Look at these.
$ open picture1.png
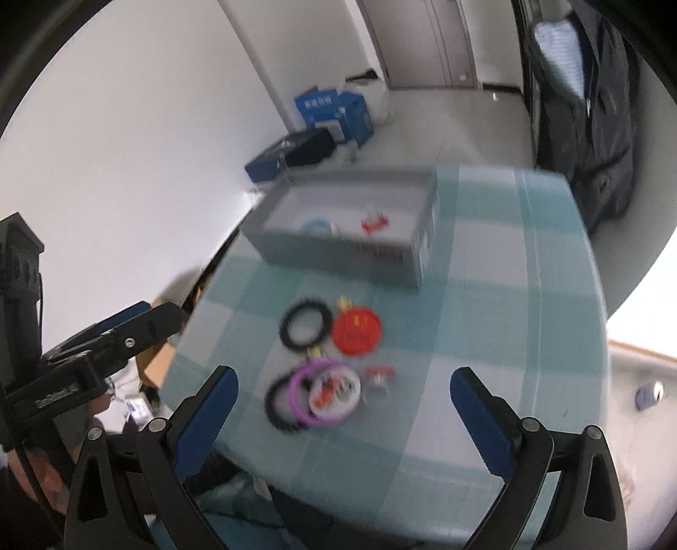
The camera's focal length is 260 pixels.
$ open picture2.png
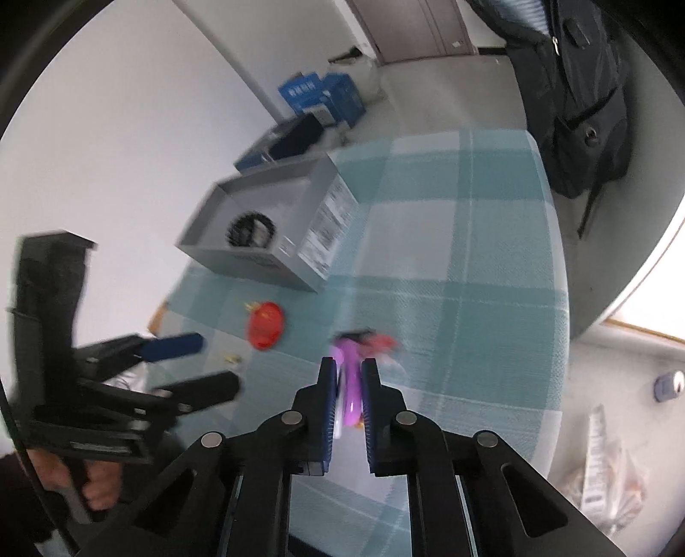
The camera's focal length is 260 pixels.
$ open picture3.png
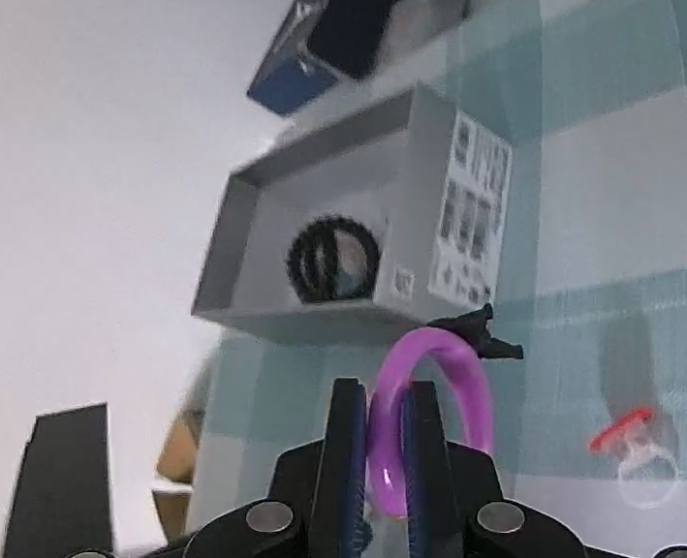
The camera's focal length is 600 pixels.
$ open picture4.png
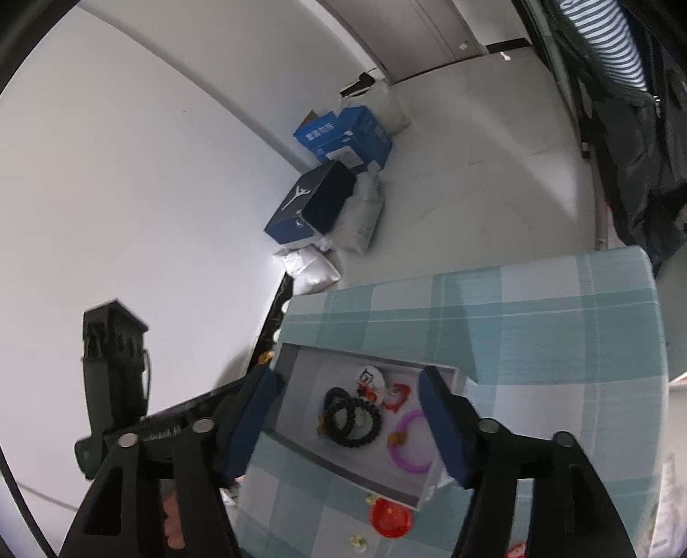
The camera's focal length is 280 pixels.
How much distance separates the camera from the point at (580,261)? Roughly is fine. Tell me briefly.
7 inches.
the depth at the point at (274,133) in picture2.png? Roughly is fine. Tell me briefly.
39 inches or so.
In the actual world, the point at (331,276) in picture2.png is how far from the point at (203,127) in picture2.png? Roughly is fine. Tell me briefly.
43 inches
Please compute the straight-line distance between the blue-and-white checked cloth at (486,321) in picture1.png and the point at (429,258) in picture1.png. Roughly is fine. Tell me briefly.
Close to 3 inches.
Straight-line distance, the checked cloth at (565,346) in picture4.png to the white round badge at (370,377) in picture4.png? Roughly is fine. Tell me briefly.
Around 7 inches.
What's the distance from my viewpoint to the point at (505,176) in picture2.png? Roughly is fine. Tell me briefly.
The depth is 7 inches.
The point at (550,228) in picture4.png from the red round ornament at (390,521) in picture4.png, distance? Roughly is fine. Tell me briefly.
My estimate is 30 inches.
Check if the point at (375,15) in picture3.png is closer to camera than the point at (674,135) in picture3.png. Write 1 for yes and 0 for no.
0
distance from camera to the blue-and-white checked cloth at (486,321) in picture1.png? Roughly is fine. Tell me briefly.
7 inches from the camera.
